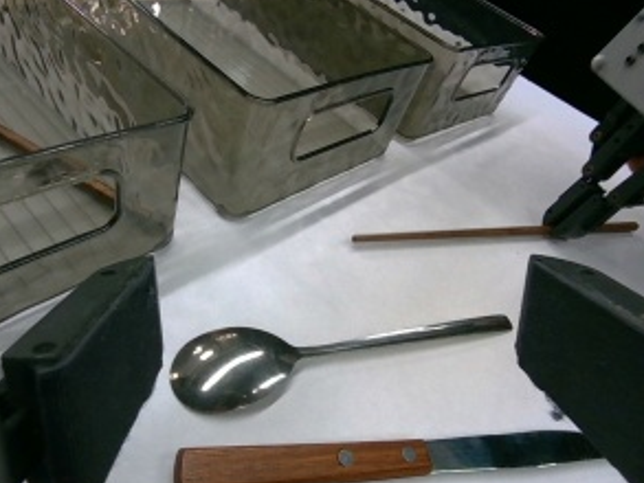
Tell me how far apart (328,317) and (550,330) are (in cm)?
15.2

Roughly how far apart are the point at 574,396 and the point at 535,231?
273mm

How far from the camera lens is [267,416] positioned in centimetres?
18.9

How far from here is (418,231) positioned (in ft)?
0.996

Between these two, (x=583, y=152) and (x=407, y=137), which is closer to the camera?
(x=407, y=137)

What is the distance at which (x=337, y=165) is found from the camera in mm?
305

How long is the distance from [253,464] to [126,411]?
9.9 cm

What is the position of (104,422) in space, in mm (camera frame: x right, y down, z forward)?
(-34, 29, 73)

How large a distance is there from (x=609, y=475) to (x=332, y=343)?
139 millimetres

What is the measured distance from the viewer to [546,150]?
44.4 centimetres

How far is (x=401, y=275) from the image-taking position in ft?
0.888

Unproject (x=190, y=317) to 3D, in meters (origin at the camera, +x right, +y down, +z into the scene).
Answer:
(-0.059, 0.034, 0.210)

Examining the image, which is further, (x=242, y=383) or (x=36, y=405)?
(x=242, y=383)

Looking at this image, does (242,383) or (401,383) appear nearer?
(242,383)

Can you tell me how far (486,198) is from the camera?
356mm

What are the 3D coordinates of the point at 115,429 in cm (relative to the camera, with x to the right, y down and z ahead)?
(-3.4, 3.1, 7.7)

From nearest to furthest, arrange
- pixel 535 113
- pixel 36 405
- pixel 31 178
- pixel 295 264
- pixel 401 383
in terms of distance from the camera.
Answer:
pixel 36 405 < pixel 31 178 < pixel 401 383 < pixel 295 264 < pixel 535 113

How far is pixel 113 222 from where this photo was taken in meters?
0.192

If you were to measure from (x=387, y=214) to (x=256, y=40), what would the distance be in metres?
0.210

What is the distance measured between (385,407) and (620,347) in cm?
14.6

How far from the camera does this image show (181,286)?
0.220m

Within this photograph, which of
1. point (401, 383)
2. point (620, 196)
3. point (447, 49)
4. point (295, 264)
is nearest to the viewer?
point (401, 383)

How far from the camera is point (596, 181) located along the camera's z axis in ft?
1.056
